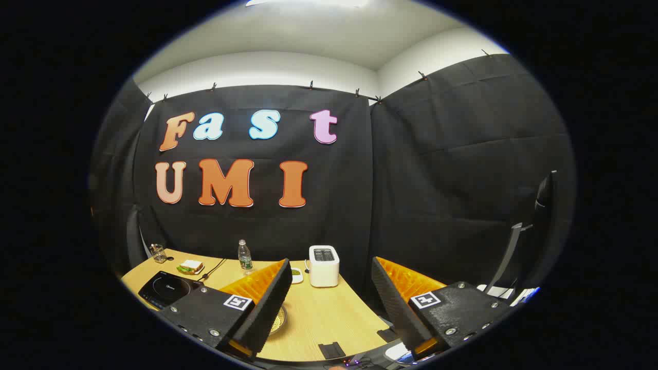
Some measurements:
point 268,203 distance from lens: 94.7 centimetres.
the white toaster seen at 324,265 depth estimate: 60.5 centimetres.
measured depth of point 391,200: 96.9 centimetres.
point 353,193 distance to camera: 107.9 centimetres.
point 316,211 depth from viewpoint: 103.0 centimetres.
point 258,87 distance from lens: 93.0 centimetres.
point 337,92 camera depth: 112.1 centimetres.
